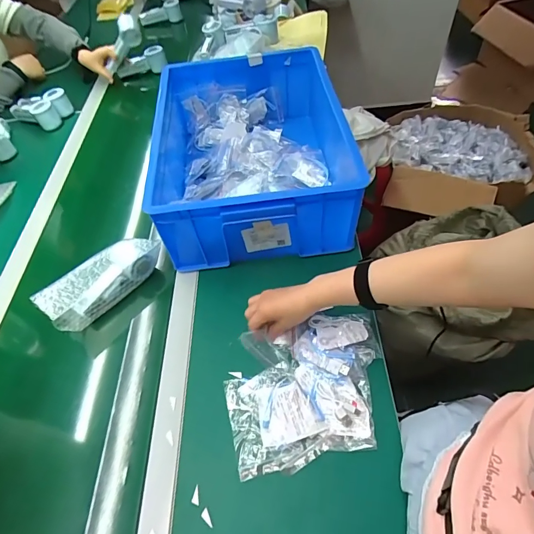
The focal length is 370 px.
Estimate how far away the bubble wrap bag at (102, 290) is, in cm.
64.7
